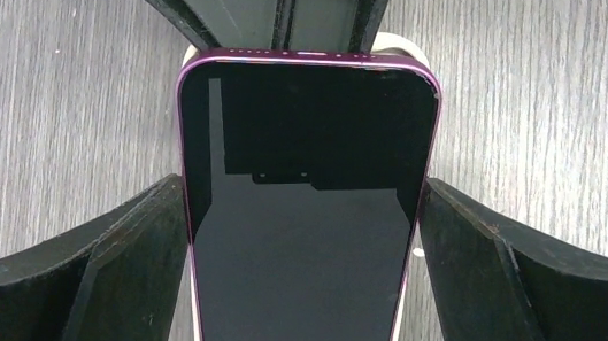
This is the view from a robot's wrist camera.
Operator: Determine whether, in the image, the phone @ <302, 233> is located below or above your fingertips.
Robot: Below.
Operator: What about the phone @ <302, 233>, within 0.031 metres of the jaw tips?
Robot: Yes.
